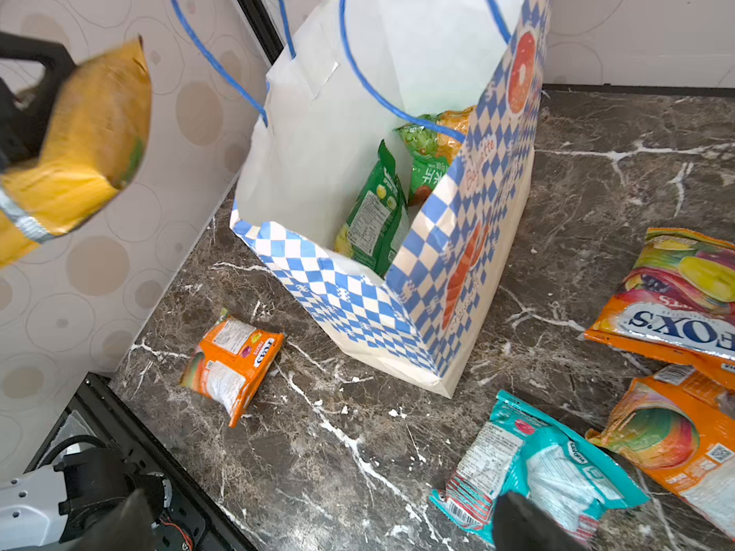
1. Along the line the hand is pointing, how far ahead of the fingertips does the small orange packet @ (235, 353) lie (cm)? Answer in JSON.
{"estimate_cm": 37.4}
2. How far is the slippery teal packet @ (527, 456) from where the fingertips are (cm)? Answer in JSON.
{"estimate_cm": 30.7}
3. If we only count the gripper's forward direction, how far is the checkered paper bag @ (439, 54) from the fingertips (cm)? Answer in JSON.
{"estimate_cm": 37.8}
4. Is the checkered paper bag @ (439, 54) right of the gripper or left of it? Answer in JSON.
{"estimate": "right"}
